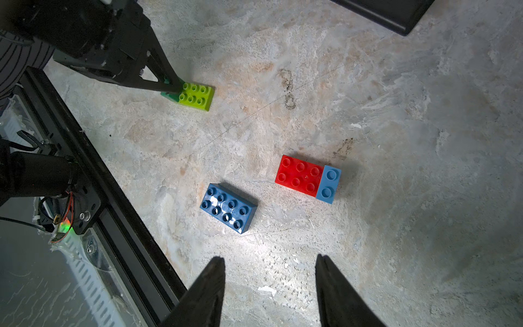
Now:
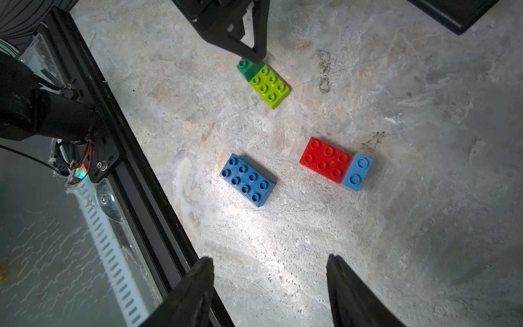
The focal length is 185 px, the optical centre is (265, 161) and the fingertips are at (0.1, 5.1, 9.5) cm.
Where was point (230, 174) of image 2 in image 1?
[210, 205]
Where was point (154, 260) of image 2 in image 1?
[146, 305]
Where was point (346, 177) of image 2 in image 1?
[319, 191]
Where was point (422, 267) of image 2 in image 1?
[411, 267]
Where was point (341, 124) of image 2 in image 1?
[311, 137]
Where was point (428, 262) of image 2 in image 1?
[416, 261]
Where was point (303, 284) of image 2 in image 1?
[298, 306]
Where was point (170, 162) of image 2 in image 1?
[152, 201]
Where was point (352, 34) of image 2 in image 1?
[308, 50]
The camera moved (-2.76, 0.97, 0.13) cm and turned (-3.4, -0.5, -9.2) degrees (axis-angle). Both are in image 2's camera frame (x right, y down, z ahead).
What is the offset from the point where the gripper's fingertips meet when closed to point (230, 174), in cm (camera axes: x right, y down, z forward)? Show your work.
Same point in image 1: (210, 205)
Lens distortion: small
Corrected for the turn = (210, 205) rotated by (3.4, 0.5, 9.2) degrees = (207, 184)
Disparity in x = 207 - 230 = -23 px
Pixels from centre = 207 - 265 = -58 px
Depth = (focal length × move right - pixels from centre × move ahead) / disparity = (185 × (-2.76) - (-58) × 0.13) / (-23) = (-510.6 - (-7.54)) / (-23) = -503.06 / (-23) = 21.9 cm
Right of the camera = (x - centre x) × depth / focal length = (230 - 265) × 21.9 / 185 = -4.1 cm
Down from the camera = (y - centre y) × depth / focal length = (174 - 161) × 21.9 / 185 = 1.5 cm
From the fingertips = (right, down, depth) - fingertips = (-4.1, 1.5, 21.9) - (0.1, 5.1, 9.5) = (-4.2, -3.6, 12.4) cm
Would closing now pinch that exact spot? no
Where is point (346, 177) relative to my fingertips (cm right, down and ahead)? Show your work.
Same point in image 1: (319, 191)
Lens distortion: small
Corrected for the turn = (319, 191) rotated by (3.4, 0.5, 9.2) degrees = (316, 188)
Disparity in x = 316 - 346 = -30 px
Pixels from centre = 316 - 265 = 51 px
Depth = (focal length × move right - pixels from centre × move ahead) / disparity = (185 × (-2.76) - 51 × 0.13) / (-30) = (-510.6 - 6.63) / (-30) = -517.23 / (-30) = 17.2 cm
Right of the camera = (x - centre x) × depth / focal length = (346 - 265) × 17.2 / 185 = 7.5 cm
Down from the camera = (y - centre y) × depth / focal length = (177 - 161) × 17.2 / 185 = 1.5 cm
From the fingertips = (right, down, depth) - fingertips = (7.5, 1.5, 17.2) - (0.1, 5.1, 9.5) = (7.4, -3.6, 7.7) cm
Would closing now pinch that exact spot? no
